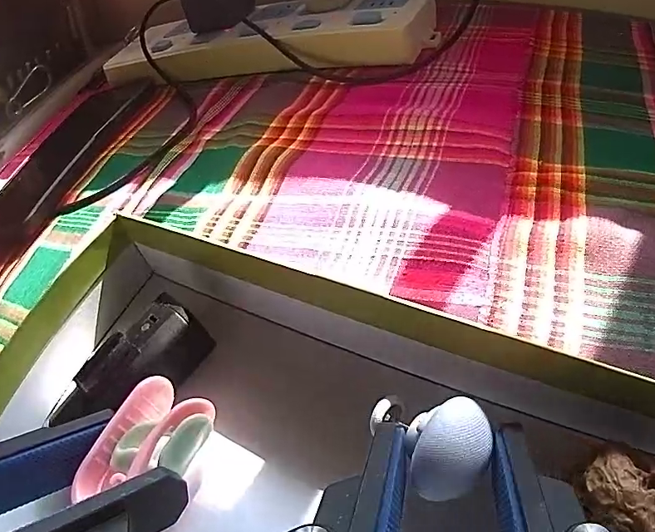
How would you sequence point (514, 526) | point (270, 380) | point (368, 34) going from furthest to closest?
point (368, 34)
point (270, 380)
point (514, 526)

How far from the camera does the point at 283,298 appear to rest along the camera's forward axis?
157 mm

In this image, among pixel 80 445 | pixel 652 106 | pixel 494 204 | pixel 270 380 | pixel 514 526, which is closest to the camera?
pixel 514 526

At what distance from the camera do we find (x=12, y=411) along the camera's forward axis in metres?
0.159

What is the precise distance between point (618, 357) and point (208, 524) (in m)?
0.135

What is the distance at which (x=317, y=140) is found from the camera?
0.251 metres

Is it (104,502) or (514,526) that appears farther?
(104,502)

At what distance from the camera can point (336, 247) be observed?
0.195m

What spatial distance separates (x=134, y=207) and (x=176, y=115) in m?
0.096

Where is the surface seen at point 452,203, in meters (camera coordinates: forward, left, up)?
(0.198, -0.049, 0.025)

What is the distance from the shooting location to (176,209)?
23.7cm

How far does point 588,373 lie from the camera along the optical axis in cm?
10.4

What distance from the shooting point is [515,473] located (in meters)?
0.089

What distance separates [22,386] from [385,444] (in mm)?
140

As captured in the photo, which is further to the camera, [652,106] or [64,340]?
[652,106]

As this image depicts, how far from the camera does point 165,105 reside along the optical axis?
1.097 ft

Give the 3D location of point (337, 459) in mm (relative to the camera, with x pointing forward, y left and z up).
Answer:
(137, -1, -54)

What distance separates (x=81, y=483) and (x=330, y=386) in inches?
3.23

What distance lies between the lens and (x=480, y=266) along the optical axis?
0.565 ft

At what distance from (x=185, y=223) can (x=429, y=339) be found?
0.460 ft

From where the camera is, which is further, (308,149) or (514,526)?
(308,149)

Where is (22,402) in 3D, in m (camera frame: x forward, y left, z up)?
(0.163, 0.118, -0.046)

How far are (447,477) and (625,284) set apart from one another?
0.098 m
